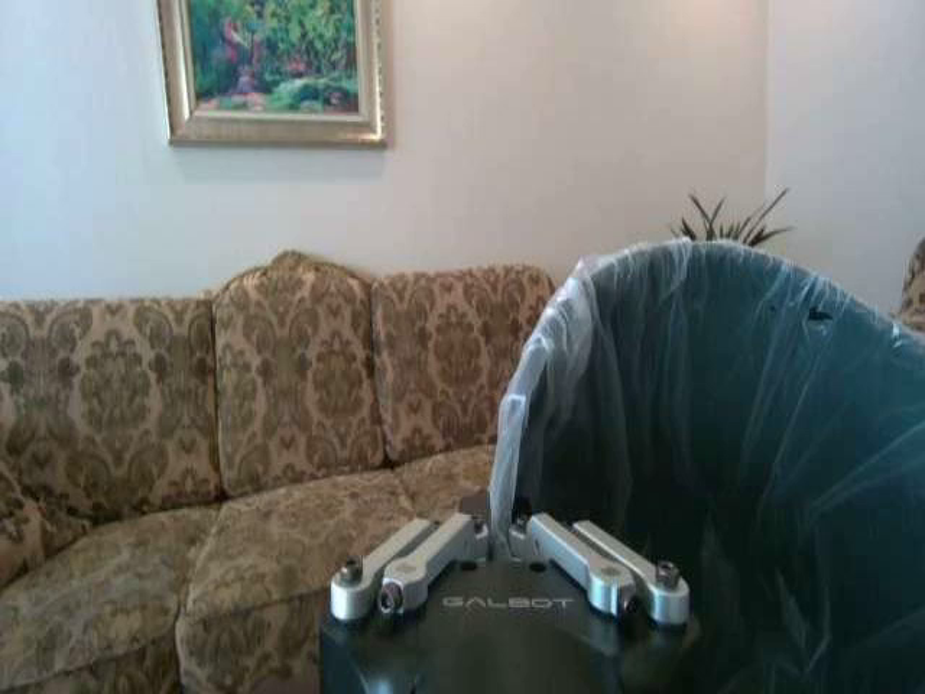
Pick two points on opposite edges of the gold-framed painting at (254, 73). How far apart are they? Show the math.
True size: about 77.2 cm
Edges: (165, 73), (382, 73)
Size in the image = 382 - 165 = 217 px
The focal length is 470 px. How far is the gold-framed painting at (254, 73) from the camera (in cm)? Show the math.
Depth = focal length * true size / size in the image = 470 * 77.2 / 217 = 167.2 cm
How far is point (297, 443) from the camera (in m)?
1.558
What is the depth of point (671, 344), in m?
0.227
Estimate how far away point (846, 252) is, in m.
2.344
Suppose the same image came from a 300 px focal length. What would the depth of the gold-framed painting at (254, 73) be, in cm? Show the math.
Depth = focal length * true size / size in the image = 300 * 77.2 / 217 = 106.7 cm
